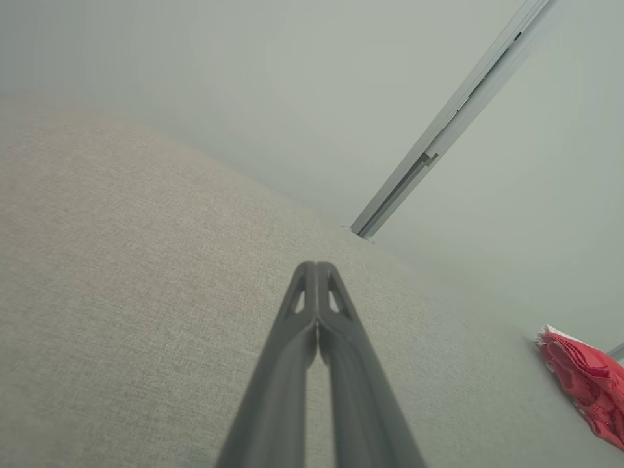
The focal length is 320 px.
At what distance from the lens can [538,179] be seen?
749 millimetres

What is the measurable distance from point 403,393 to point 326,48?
0.626 metres

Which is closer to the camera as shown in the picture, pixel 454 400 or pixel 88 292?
pixel 88 292

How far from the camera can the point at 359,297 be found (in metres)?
0.337

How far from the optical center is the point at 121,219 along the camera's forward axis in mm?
250

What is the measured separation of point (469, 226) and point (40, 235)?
33.67 inches

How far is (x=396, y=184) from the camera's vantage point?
774 mm

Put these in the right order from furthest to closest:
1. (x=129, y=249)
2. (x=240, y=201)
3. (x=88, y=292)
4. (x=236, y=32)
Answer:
(x=236, y=32) > (x=240, y=201) > (x=129, y=249) > (x=88, y=292)

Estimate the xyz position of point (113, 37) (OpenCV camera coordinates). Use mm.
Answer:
(-390, -387, 634)

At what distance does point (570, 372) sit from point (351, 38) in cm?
68.9

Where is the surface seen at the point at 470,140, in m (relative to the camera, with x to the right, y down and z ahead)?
(0.362, -0.213, 0.717)

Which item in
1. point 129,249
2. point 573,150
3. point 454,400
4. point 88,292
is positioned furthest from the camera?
point 573,150

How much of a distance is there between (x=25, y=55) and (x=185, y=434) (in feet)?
2.819

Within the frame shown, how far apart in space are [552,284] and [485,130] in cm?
53.7

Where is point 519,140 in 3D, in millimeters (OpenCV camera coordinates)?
(474, -214, 709)

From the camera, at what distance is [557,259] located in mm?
857

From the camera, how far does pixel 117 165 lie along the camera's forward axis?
0.303 m

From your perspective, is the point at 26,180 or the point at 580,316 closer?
the point at 26,180

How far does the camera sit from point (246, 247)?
0.300 m

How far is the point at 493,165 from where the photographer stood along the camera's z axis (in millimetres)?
740

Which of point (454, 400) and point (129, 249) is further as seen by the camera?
point (454, 400)

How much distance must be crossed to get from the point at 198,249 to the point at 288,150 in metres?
0.515

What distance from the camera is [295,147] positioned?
0.733m
